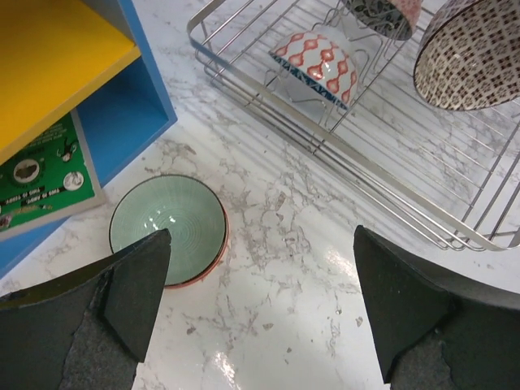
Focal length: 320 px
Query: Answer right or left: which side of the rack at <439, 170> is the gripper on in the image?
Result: left
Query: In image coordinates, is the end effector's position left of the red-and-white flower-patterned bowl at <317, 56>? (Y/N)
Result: Y
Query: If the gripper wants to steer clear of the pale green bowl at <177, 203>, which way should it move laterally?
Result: right
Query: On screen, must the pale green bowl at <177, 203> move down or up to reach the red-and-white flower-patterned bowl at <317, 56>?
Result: up
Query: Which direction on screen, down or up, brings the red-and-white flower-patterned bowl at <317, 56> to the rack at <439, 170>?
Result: down
